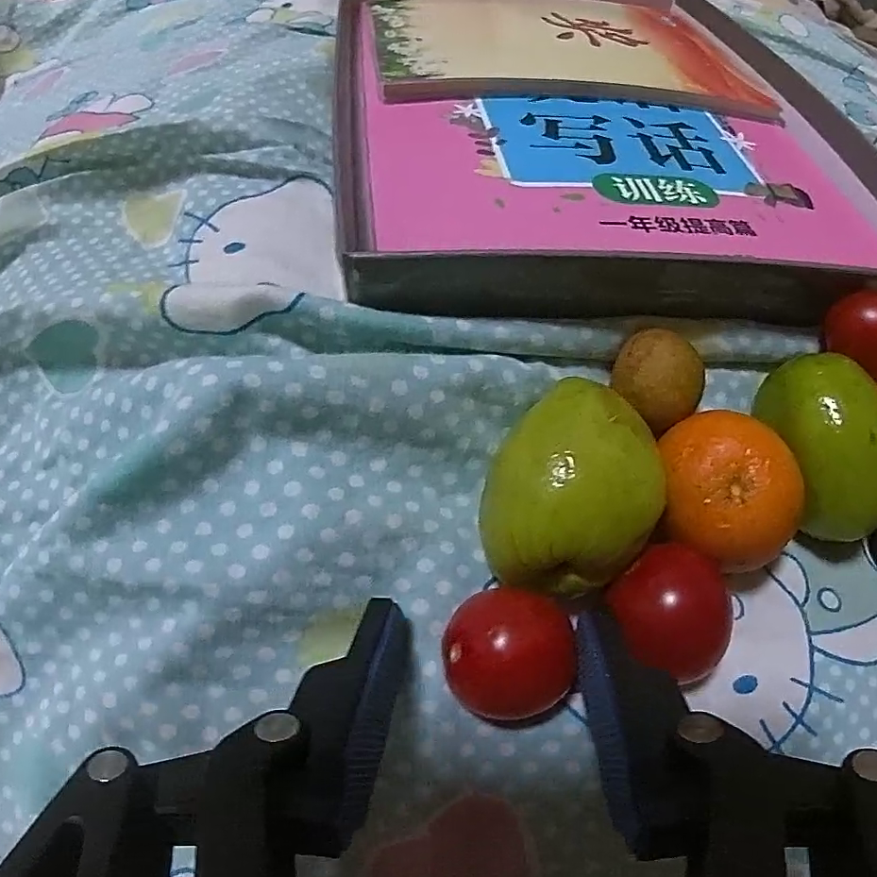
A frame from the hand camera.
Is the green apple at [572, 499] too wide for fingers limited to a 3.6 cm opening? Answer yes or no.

Yes.

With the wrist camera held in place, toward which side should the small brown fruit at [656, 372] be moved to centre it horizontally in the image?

Left.

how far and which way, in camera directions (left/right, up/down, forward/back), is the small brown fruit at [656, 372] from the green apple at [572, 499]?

Right 2.5 cm, up 3.0 cm, forward 2.4 cm.

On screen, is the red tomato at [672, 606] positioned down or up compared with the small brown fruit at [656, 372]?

Down.

